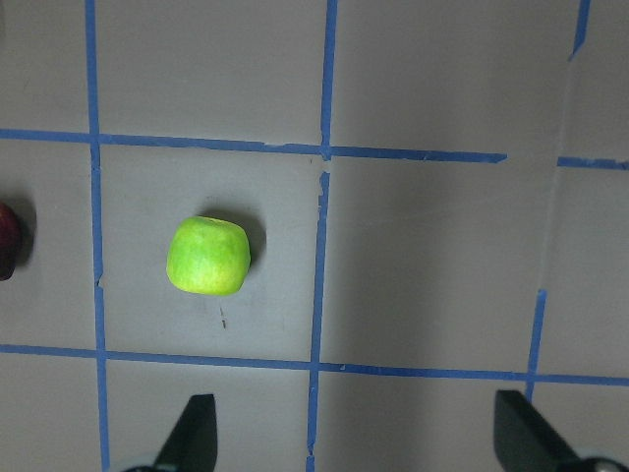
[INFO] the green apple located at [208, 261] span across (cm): 7.6
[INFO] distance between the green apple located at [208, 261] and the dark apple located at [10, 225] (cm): 22.0
